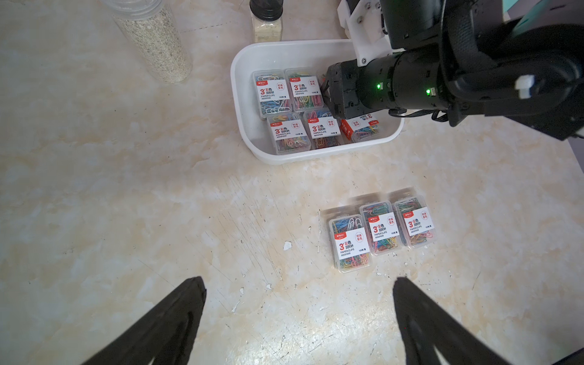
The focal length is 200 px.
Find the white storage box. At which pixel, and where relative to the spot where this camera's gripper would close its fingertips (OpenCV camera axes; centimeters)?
(235, 95), offset (-7.3, -14.7, 16.3)

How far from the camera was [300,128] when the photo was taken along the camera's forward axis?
0.296 meters

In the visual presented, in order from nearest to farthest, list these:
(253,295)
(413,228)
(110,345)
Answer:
(110,345) < (253,295) < (413,228)

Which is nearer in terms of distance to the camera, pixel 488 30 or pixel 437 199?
pixel 488 30

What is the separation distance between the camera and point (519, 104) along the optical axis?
0.132 meters

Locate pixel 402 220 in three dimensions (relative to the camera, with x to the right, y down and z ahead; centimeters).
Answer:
(16.3, 6.2, 30.6)

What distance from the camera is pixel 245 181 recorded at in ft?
0.994

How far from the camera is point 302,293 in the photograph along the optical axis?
0.925ft

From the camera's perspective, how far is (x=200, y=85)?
1.061 ft

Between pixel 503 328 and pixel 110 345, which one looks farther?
pixel 503 328

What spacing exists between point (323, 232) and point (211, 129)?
0.223 m

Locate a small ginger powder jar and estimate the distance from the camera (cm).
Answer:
(266, 18), 26.0 cm

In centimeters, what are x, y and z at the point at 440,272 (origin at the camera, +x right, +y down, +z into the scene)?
(23.2, 14.2, 32.2)

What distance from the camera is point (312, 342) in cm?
27.1

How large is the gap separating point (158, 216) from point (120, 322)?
119 mm

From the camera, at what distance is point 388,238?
0.965 ft

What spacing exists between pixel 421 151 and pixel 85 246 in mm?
514

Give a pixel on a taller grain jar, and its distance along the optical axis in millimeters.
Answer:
(154, 40), 246 millimeters

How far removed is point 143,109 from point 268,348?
35.5 centimetres

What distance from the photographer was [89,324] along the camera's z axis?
0.236 meters
